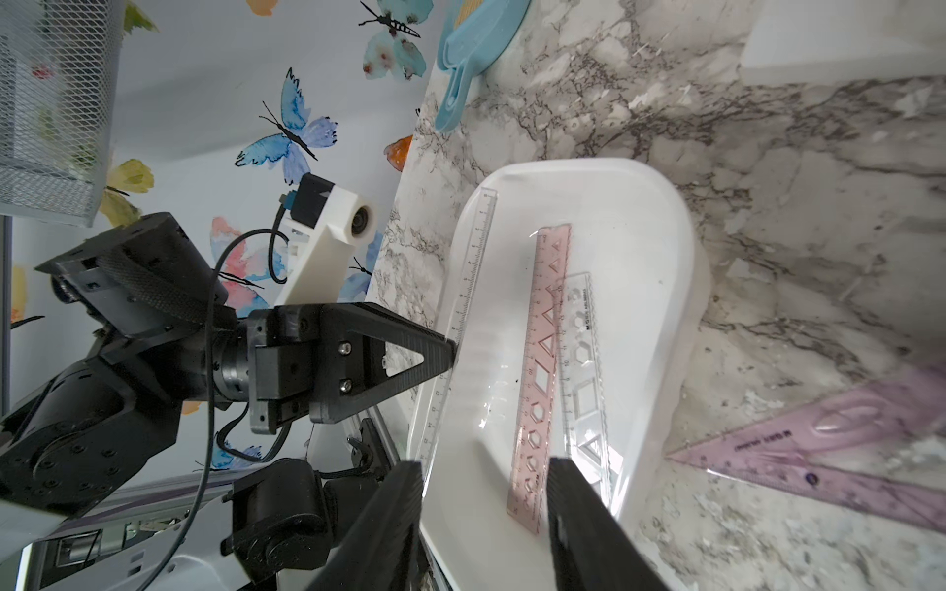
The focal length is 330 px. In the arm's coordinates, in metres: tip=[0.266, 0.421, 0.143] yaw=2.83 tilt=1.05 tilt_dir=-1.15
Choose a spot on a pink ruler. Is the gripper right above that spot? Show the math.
Pink ruler: pixel (542, 369)
Spot straight below the gripper: (667, 436)
Offset right in the picture ≈ -0.080 m
Offset up in the picture ≈ 0.034 m
Picture right, in the arm's axes = (cos(yaw), sin(yaw)) = (cos(2.83), sin(2.83)) = (-0.952, 0.307)
Picture up, in the arm's axes = (-sin(yaw), cos(yaw)) = (-0.307, -0.952)
Move = offset right × picture right + offset up × picture up = -0.080 × (-0.952, 0.307) + 0.034 × (-0.307, -0.952) = (0.066, -0.057) m
Goal = tip + move = (0.266, 0.421) + (0.066, -0.057) = (0.332, 0.364) m
Distance to move = √(0.066² + (-0.057)²) = 0.087 m
Lined up (within 0.02 m)? 0.087 ≥ 0.02, so no
